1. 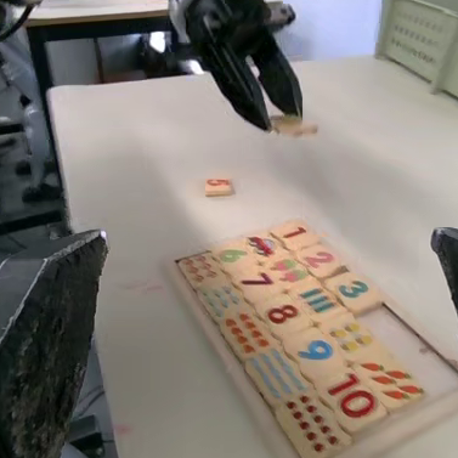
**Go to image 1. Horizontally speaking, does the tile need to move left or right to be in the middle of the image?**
Left.

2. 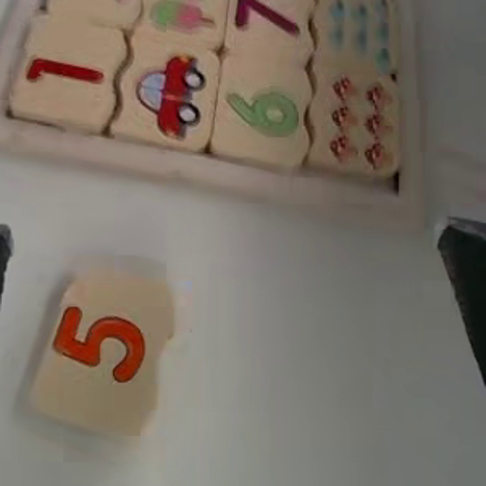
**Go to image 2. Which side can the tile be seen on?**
Left.

